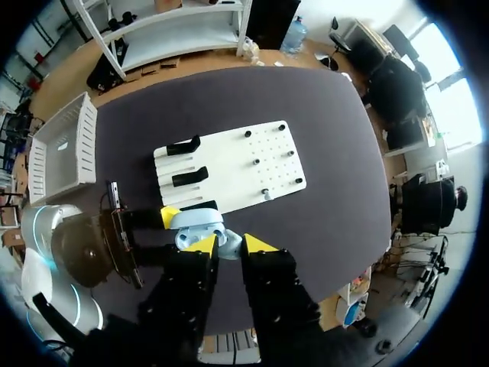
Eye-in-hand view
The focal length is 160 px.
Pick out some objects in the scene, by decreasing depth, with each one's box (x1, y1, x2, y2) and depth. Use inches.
1. cardboard box: [160, 57, 180, 68]; 43.3 in
2. cardboard box: [141, 62, 160, 76]; 42.4 in
3. cardboard box: [125, 68, 142, 83]; 41.6 in
4. white pegboard: [154, 121, 306, 213]; 12.6 in

